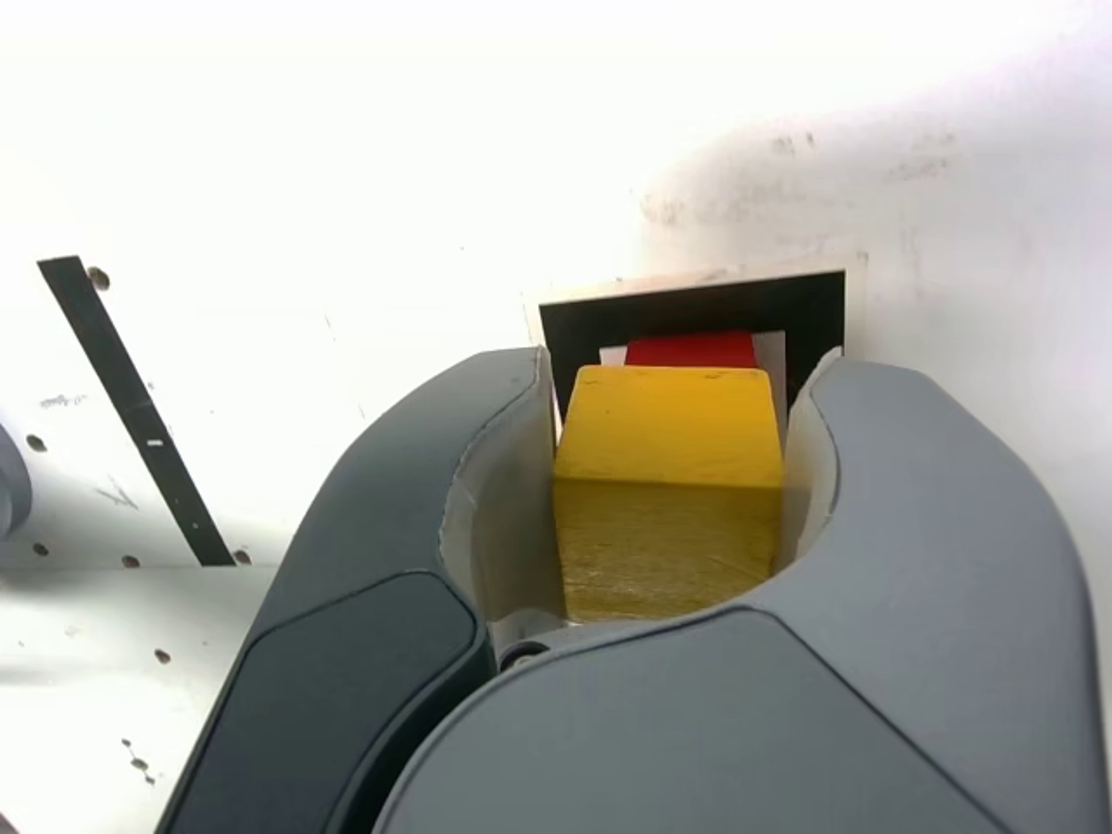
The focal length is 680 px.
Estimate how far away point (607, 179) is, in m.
0.21
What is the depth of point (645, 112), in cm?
19.5
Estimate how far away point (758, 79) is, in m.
0.19
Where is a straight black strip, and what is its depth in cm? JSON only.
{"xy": [75, 294], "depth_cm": 26.0}
